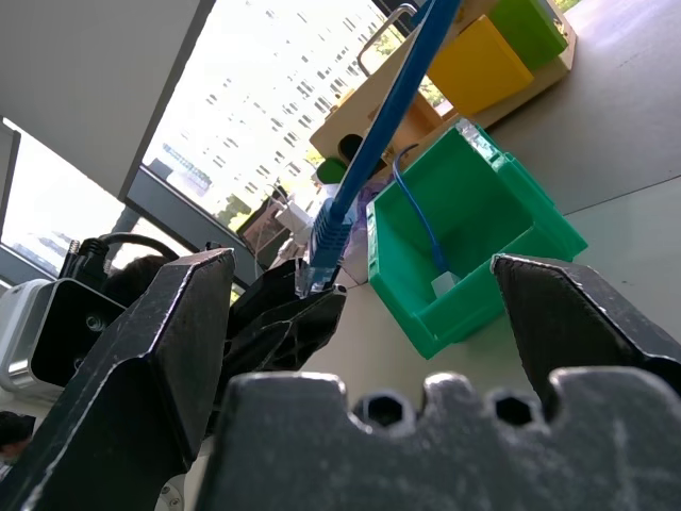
Tell me how far into the scene the spot at x=233, y=352 sits, measured from the camera. -> Somewhere near 150 mm.
What's the depth to the spot at x=213, y=278? -> Looks like 87 mm.
Depth-wise, the spot at x=161, y=429 or the spot at x=596, y=126: which comes first? -> The spot at x=161, y=429 is closest.
